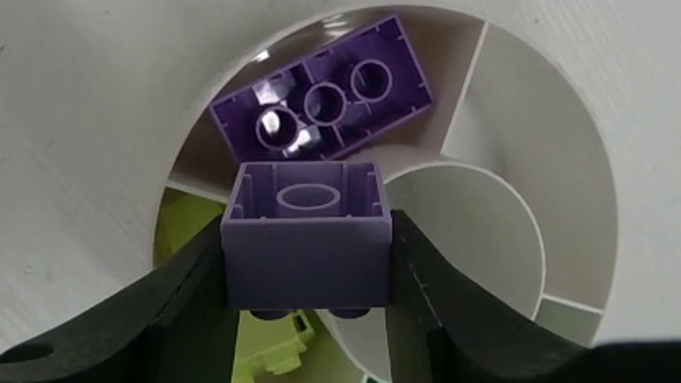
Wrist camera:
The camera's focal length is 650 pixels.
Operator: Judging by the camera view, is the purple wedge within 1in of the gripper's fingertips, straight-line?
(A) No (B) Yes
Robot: A
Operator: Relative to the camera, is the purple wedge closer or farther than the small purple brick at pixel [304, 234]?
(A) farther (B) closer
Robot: A
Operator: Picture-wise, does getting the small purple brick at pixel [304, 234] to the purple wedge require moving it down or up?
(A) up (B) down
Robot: A
